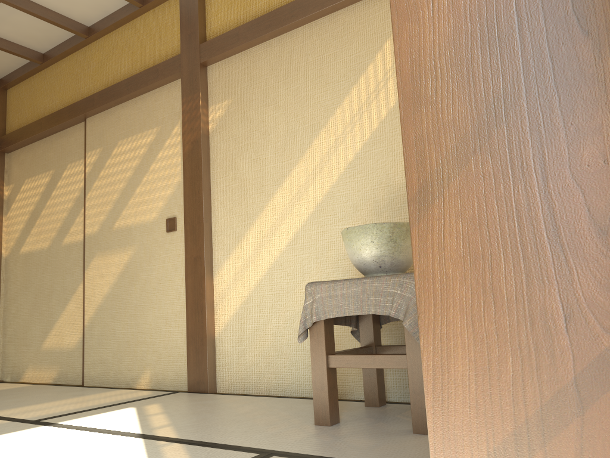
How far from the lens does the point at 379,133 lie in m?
2.90

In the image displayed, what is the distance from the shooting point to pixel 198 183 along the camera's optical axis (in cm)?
357

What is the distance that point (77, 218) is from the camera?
178 inches

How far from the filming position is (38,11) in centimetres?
417

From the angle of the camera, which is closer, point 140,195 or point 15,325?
point 140,195

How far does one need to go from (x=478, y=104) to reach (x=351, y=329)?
2.53m

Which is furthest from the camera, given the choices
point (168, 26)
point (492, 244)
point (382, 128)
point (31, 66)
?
point (31, 66)

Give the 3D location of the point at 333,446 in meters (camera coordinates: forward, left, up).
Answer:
(1.83, -0.10, -0.75)

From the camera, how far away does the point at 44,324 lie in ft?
15.3

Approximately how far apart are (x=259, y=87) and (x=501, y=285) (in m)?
3.20

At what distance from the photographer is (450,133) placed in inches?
17.8

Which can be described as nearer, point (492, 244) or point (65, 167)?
point (492, 244)

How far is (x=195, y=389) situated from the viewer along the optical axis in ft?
11.2

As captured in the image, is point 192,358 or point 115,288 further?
point 115,288

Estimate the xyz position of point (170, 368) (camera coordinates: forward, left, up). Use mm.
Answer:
(3664, 932, -965)

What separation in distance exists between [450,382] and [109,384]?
408 cm

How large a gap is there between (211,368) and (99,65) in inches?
110

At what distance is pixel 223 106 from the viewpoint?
3.61 meters

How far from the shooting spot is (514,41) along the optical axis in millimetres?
429

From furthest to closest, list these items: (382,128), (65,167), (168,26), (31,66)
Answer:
1. (31,66)
2. (65,167)
3. (168,26)
4. (382,128)

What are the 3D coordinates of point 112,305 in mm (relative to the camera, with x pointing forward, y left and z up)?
(4101, 1496, -594)

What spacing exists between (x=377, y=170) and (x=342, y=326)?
878mm

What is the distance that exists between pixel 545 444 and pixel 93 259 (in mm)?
4352
